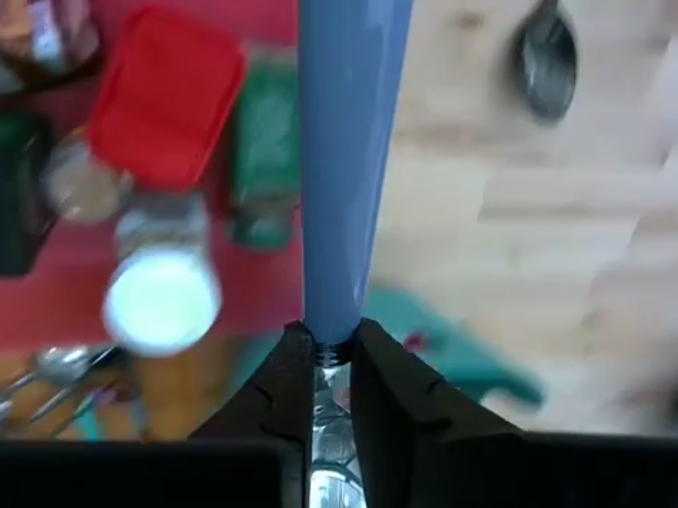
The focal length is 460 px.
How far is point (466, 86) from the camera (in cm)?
29.3
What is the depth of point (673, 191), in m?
0.372
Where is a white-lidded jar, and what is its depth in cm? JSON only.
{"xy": [161, 298], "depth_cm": 19.0}
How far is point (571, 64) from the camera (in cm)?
28.5
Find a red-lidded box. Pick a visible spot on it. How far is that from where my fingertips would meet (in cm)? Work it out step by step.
Where the fingertips would meet: pixel (324, 341), depth ~ 11.0 cm
Red-lidded box: pixel (164, 97), depth ~ 17.9 cm
Ahead = object depth - fingertip depth = 17.9 - 11.0 = 6.9 cm
Right of the fingertips ~ -5.6 cm
Down from the fingertips ~ -8.3 cm
Distance = sqrt(ahead**2 + right**2 + down**2) = sqrt(6.9**2 + (-5.6)**2 + (-8.3)**2) = 12.2 cm
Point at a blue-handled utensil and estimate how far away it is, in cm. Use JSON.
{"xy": [348, 157], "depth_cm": 7.9}
